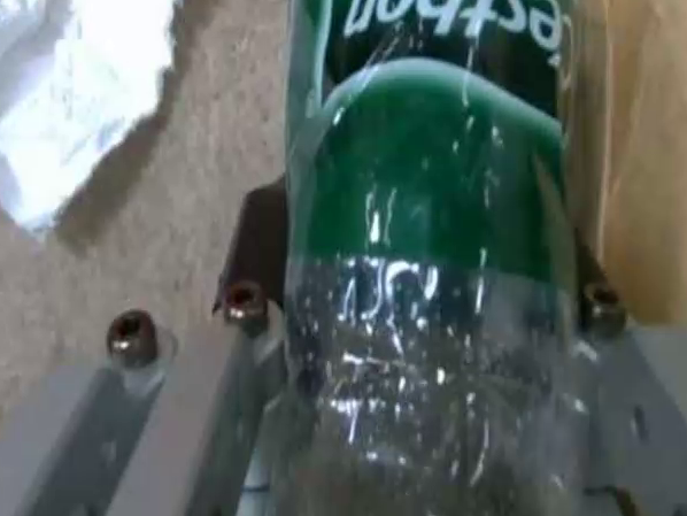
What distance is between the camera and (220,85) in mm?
151

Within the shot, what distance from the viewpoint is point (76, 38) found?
14.2 centimetres

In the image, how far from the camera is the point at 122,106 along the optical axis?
0.139 m

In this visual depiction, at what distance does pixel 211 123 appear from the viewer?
149 millimetres

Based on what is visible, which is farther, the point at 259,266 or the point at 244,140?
the point at 244,140

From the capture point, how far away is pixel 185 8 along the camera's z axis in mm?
154

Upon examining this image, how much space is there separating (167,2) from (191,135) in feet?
0.087

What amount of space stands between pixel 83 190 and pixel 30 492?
9.2 cm

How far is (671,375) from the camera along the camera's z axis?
0.076 meters

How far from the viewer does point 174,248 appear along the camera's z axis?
143 millimetres

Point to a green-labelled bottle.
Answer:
[437,132]

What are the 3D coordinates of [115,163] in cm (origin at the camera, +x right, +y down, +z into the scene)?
(-6.0, -1.9, 14.6)

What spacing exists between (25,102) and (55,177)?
0.056 feet

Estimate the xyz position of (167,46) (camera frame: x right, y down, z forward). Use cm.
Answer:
(-4.6, -4.1, 14.3)

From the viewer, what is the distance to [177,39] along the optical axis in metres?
0.153

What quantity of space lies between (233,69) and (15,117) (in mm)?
54

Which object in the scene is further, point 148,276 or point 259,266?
point 148,276
